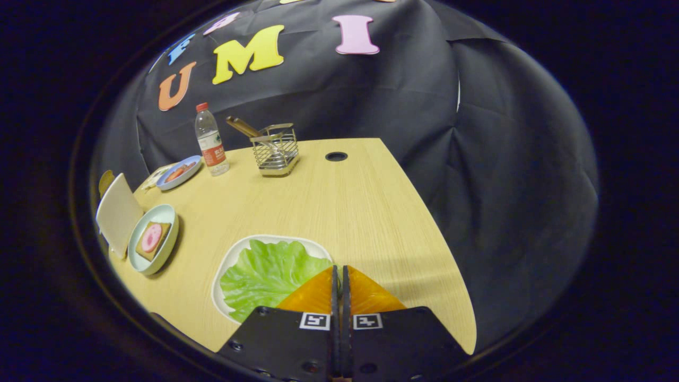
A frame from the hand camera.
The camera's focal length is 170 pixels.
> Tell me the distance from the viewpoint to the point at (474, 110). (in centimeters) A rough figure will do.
42 centimeters
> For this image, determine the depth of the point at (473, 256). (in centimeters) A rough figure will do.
51 centimeters
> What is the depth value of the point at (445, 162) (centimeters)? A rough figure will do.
70 centimeters
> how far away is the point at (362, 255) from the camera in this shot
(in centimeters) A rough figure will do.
20 centimeters
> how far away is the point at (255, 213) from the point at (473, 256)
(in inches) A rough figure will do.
31 inches
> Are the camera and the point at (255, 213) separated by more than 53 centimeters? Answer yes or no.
no
